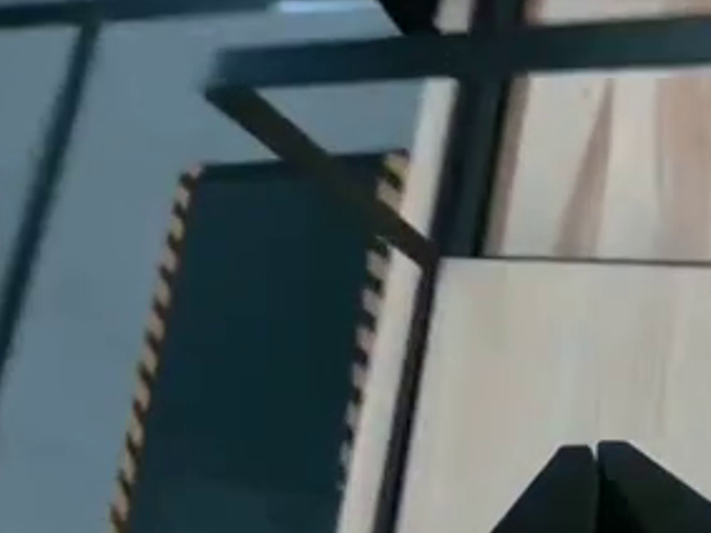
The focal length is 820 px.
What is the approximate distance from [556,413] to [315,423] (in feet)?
3.810

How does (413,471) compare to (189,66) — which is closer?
(413,471)

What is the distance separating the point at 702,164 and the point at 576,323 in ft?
0.329

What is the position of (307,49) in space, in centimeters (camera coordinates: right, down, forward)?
(-1.0, -5.0, 20.1)

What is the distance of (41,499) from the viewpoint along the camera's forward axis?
166.7 cm

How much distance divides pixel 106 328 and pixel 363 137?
0.659m

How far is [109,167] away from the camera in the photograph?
1904 millimetres

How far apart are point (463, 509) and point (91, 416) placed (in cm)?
151.7

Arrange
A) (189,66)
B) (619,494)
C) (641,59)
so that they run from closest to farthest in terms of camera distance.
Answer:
(619,494), (641,59), (189,66)

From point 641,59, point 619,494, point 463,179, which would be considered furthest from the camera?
point 463,179

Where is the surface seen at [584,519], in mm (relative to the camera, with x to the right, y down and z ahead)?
(22, 25, 76)

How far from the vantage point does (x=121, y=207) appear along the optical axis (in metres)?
1.841

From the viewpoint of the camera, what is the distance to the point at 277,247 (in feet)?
5.159

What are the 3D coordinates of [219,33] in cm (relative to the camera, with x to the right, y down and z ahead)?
(-27.6, -49.5, 188.7)

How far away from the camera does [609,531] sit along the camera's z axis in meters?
0.082

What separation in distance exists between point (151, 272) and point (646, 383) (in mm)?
1551

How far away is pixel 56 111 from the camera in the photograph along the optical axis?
6.757ft

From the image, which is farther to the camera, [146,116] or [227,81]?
[146,116]

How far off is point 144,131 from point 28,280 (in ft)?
1.322

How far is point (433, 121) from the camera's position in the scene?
378 mm

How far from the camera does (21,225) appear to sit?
1982 millimetres

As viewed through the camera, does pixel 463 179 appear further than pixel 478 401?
Yes

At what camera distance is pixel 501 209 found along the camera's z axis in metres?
0.361
